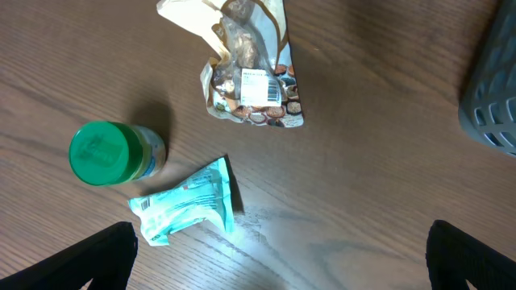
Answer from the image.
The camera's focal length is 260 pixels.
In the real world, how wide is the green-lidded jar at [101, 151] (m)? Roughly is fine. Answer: about 0.06 m
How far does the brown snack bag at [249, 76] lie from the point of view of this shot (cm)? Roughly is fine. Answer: about 29 cm
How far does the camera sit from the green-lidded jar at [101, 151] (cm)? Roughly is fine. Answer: about 26 cm
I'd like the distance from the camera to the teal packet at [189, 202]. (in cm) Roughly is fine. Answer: about 29 cm
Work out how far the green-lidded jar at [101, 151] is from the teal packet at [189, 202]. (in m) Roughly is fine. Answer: about 0.10 m
